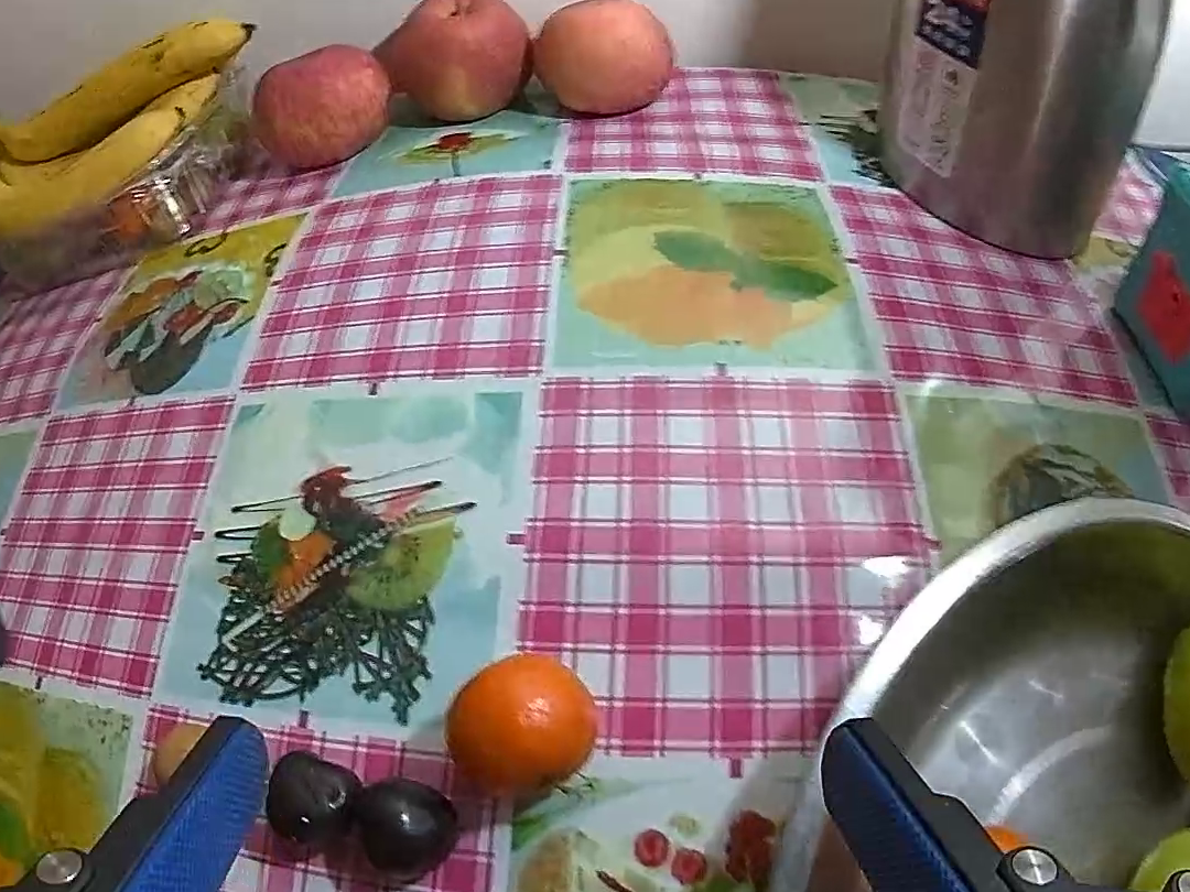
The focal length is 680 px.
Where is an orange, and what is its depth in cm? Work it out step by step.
Position in the image: (521, 721)
Edges: (453, 757), (587, 690)
Size in pixels = √((587 − 453)² + (757 − 690)²) = 150 px
Real size ≈ 3.5 cm
Depth = focal length × real size ÷ size in pixels = 680 × 3.5 ÷ 150 = 15.9 cm
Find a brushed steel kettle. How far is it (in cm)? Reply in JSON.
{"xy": [962, 130], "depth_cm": 20.7}
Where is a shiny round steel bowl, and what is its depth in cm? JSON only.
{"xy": [1017, 682], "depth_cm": 15.9}
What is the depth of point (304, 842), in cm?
15.8
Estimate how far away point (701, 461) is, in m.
0.21
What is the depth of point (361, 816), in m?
0.15
